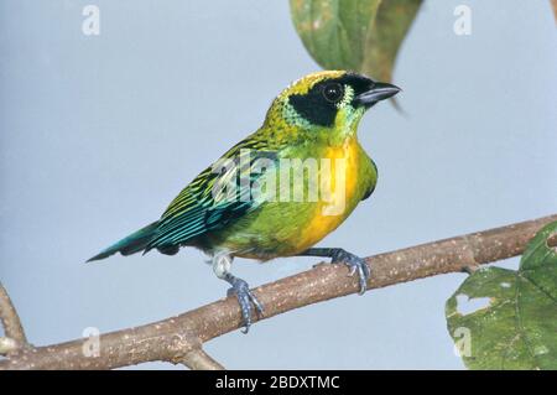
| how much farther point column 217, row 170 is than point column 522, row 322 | 7.0cm |
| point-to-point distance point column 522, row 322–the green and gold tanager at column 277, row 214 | 9.5cm |
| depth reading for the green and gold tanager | 46.1cm |
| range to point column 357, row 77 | 46.2cm |
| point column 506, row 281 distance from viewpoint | 40.8cm |
